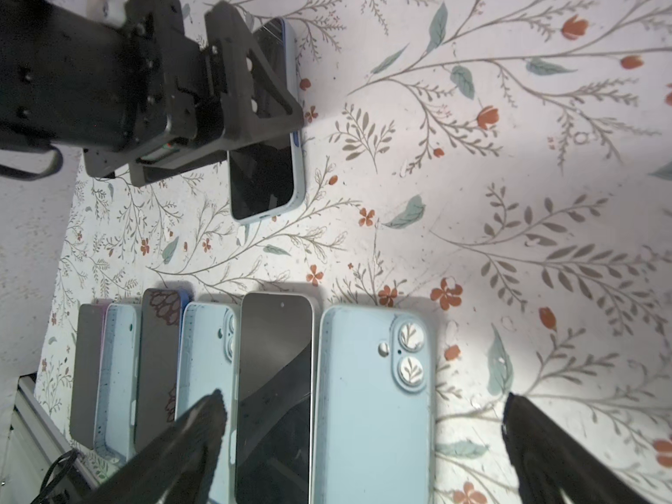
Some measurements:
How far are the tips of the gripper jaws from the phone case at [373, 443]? 0.097 m
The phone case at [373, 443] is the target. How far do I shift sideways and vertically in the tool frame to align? right by 0.005 m, down by 0.087 m
